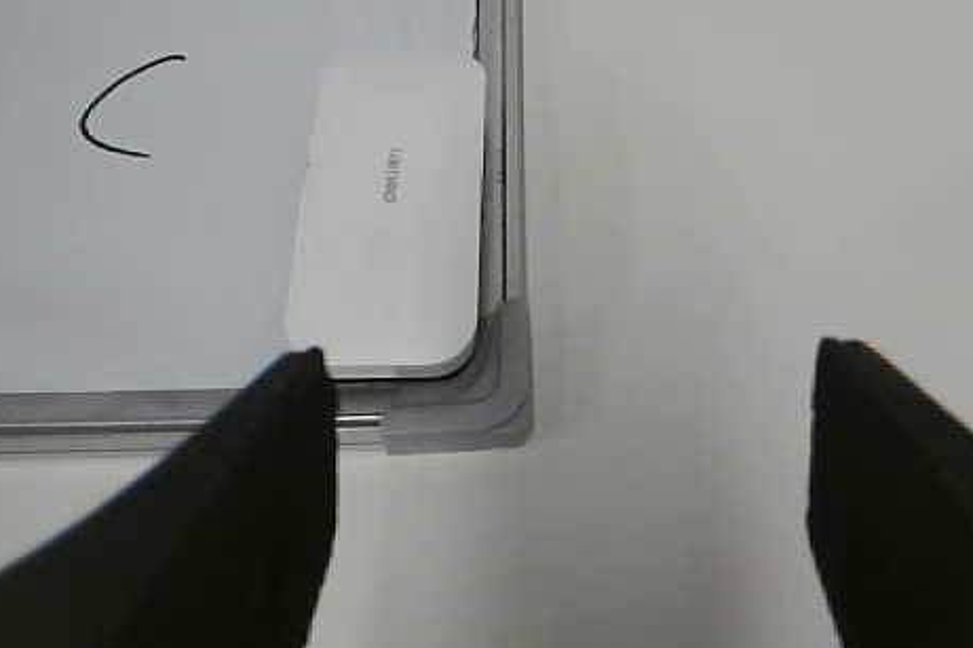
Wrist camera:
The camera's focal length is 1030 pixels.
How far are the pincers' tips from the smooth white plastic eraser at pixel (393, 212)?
The gap from the gripper tips to the smooth white plastic eraser at pixel (393, 212) is around 24 centimetres.

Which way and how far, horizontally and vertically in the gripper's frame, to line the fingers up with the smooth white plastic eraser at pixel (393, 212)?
In gripper coordinates, pointing the fingers straight at the smooth white plastic eraser at pixel (393, 212) calls for a shift of 6 centimetres left and 8 centimetres down.

